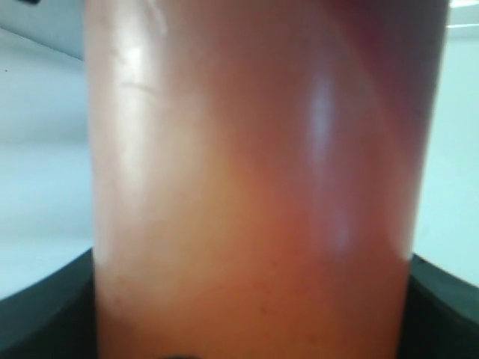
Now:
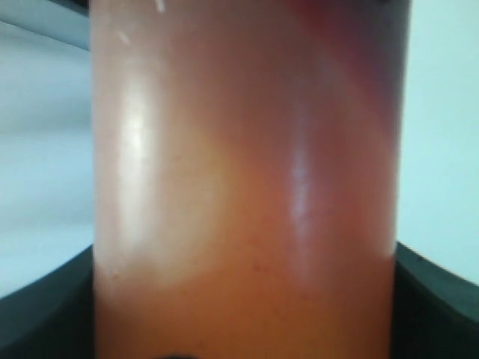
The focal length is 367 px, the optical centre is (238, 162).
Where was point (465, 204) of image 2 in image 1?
[466, 239]
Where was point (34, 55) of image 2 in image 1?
[46, 66]
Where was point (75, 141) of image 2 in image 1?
[80, 152]
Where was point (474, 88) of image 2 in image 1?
out of view
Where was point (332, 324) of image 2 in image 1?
out of view
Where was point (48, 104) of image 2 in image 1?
[56, 114]
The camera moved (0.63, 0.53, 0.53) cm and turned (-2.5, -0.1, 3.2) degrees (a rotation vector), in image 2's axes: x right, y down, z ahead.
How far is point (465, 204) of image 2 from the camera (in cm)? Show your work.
In image 1: (466, 239)
Lens distortion: small
With the camera's turn undone = (466, 239) rotated by (2.5, 0.1, -3.2) degrees = (469, 210)
Parallax in y = 210 − 204 = 6 px, too small to triangulate
Depth by eye ≈ 34.4 cm
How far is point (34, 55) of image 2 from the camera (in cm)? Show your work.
In image 1: (46, 66)
Lens distortion: small
With the camera's turn undone = (46, 66) rotated by (2.5, 0.1, -3.2) degrees = (39, 60)
Parallax in x = 39 − 34 = 5 px, too small to triangulate
Depth by eye ≈ 69.6 cm
